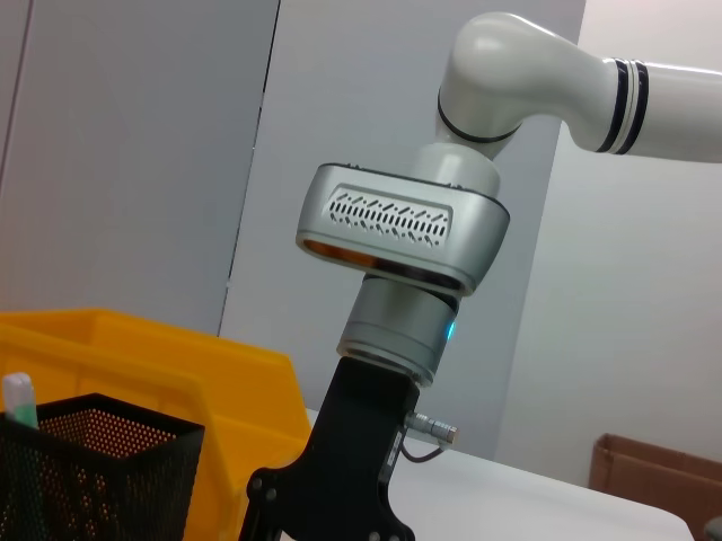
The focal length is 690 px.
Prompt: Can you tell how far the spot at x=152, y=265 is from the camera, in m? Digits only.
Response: 0.775

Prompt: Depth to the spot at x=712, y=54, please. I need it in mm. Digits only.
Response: 2626

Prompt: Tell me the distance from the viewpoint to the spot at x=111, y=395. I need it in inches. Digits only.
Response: 17.5

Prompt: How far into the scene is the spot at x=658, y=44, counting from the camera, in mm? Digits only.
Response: 2652

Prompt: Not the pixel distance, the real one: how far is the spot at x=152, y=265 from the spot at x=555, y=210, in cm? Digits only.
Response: 226.7

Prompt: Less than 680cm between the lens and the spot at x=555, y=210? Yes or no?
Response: yes

